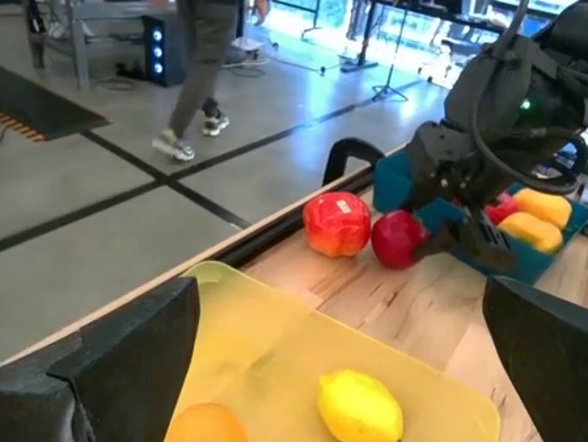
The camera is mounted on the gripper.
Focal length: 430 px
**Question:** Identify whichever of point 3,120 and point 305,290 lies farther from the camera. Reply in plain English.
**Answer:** Point 3,120, I'd say.

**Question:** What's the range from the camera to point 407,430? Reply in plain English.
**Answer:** The depth is 0.33 m.

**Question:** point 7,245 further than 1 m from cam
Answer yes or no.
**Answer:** yes

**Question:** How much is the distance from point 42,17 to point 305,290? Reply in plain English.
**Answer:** Estimated: 3.74 m.

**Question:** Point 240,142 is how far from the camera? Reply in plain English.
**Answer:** Depth: 2.73 m.

